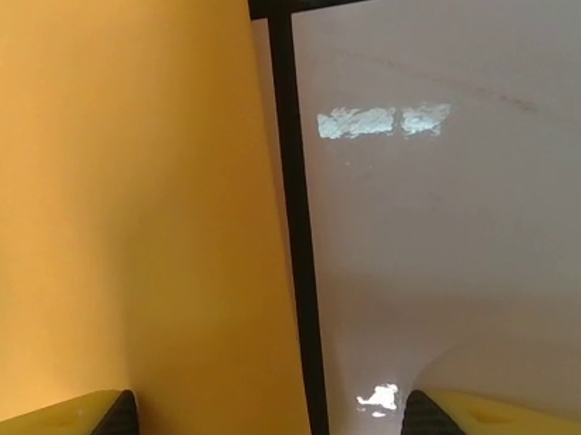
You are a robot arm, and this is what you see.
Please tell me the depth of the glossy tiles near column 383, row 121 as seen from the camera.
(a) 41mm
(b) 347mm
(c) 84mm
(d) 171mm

(c) 84mm

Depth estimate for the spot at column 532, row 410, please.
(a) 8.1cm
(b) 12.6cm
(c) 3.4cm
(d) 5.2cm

(a) 8.1cm

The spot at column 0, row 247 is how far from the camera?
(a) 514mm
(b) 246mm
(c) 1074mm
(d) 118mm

(d) 118mm

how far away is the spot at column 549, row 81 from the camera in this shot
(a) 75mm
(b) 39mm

(a) 75mm

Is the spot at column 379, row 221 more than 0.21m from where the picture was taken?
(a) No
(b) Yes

(a) No

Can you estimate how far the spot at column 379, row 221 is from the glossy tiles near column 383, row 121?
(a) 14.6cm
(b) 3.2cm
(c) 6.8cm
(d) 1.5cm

(d) 1.5cm

